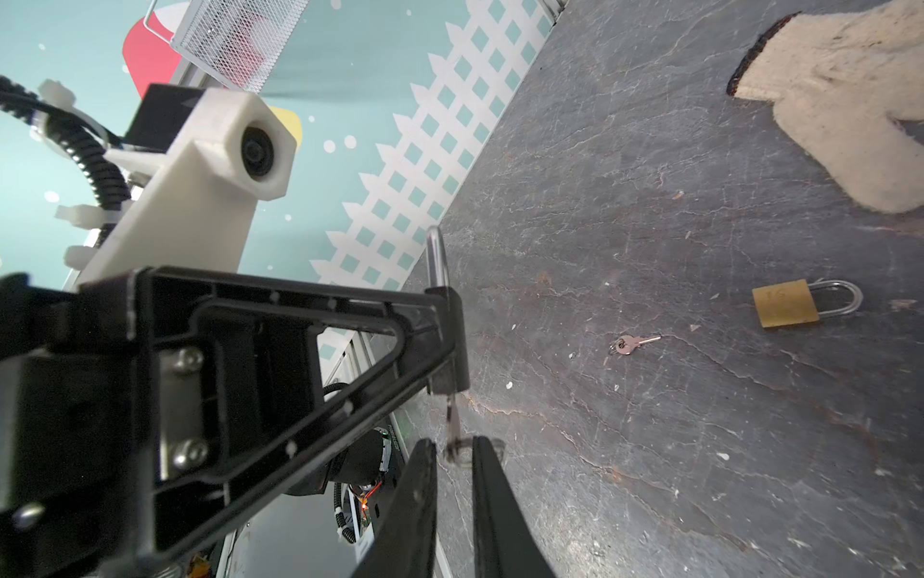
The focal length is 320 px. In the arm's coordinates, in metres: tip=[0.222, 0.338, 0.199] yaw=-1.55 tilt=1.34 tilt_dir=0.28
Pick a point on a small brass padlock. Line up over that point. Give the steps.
Small brass padlock: at (784, 302)
Where the gripper would land: (450, 461)
Offset right in the picture ≈ 0.101 m
Offset up in the picture ≈ 0.090 m
Picture right, in the arm's axes = (cos(yaw), sin(yaw)) = (cos(-1.55), sin(-1.55)) = (0.021, -1.000)
Picture up, in the arm's axes = (-sin(yaw), cos(yaw)) = (1.000, 0.021)
Move = offset right × picture right + offset up × picture up = 0.101 × (0.021, -1.000) + 0.090 × (1.000, 0.021) = (0.092, -0.099) m
New position = tip + move = (0.222, 0.338) + (0.092, -0.099) = (0.314, 0.239) m
Distance to move = √(0.092² + (-0.099)²) = 0.135 m
Lined up already (within 0.02 m)? 0.135 ≥ 0.02, so no
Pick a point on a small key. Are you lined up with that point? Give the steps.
Small key: at (623, 346)
Where the gripper would land: (450, 461)
Offset right in the picture ≈ 0.005 m
Offset up in the picture ≈ 0.111 m
Picture right, in the arm's axes = (cos(yaw), sin(yaw)) = (cos(-1.55), sin(-1.55)) = (0.021, -1.000)
Picture up, in the arm's axes = (-sin(yaw), cos(yaw)) = (1.000, 0.021)
Move = offset right × picture right + offset up × picture up = 0.005 × (0.021, -1.000) + 0.111 × (1.000, 0.021) = (0.111, -0.003) m
New position = tip + move = (0.222, 0.338) + (0.111, -0.003) = (0.333, 0.335) m
Distance to move = √(0.111² + (-0.003)²) = 0.111 m
Lined up (within 0.02 m)? 0.111 ≥ 0.02, so no
